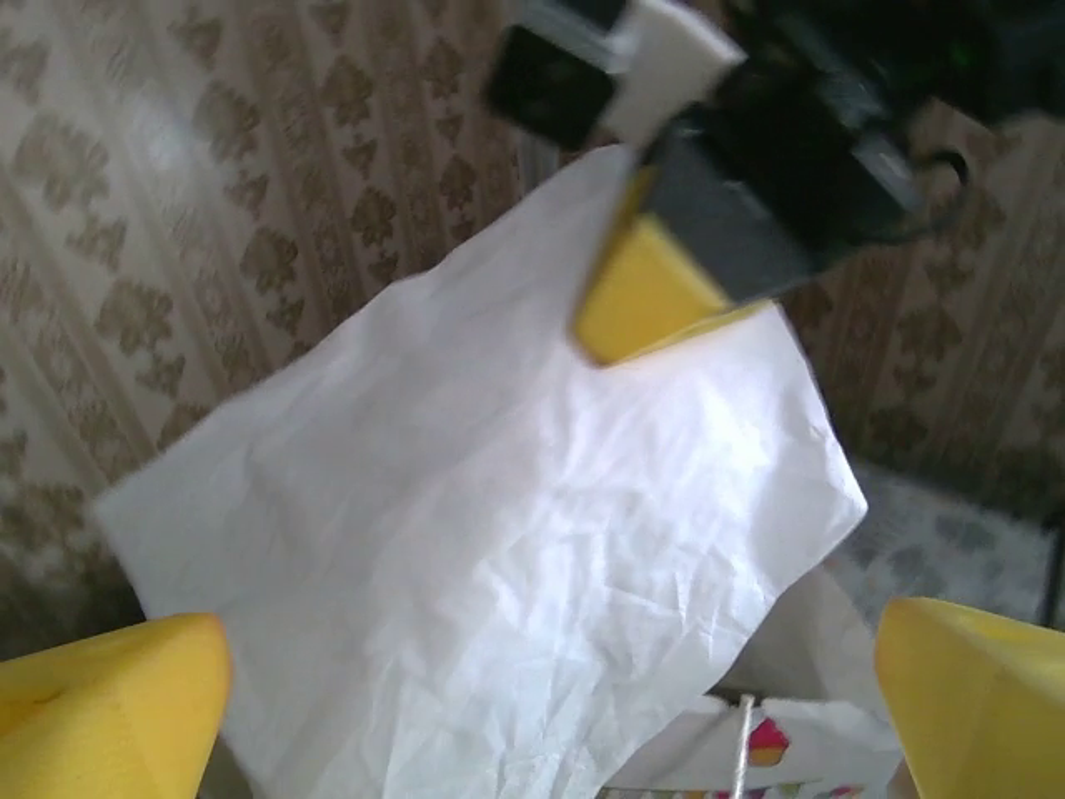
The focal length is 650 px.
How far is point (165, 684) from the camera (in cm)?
8.1
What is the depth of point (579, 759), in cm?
19.7
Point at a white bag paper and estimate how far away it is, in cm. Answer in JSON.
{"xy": [478, 550], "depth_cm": 16.3}
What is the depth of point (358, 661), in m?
0.15
